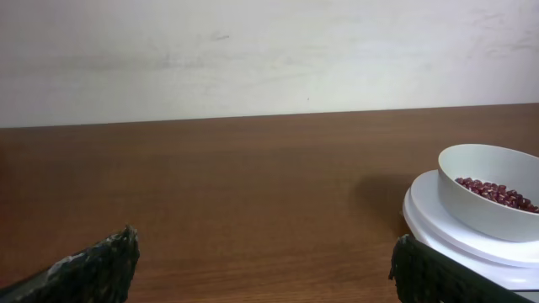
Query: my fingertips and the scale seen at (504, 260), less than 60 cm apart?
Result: yep
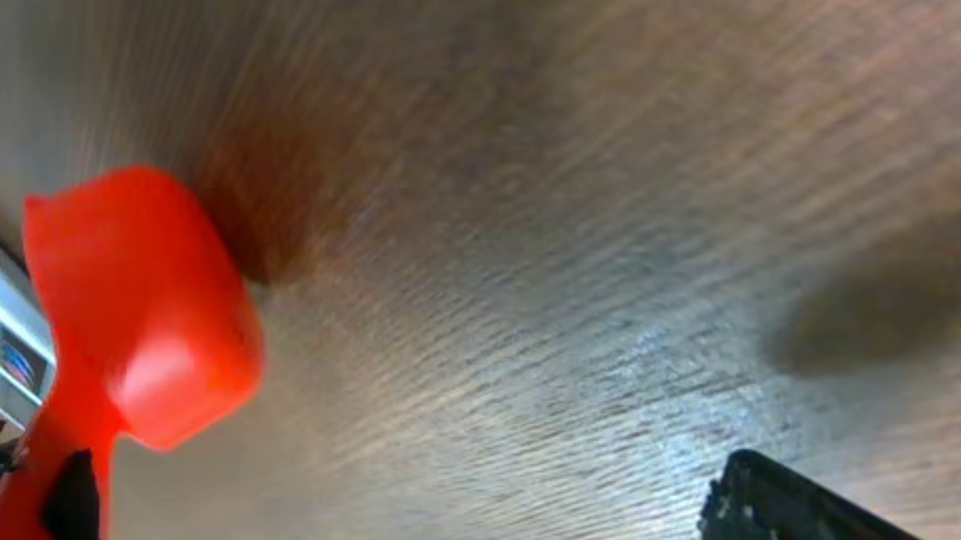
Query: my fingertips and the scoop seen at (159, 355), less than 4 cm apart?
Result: nope
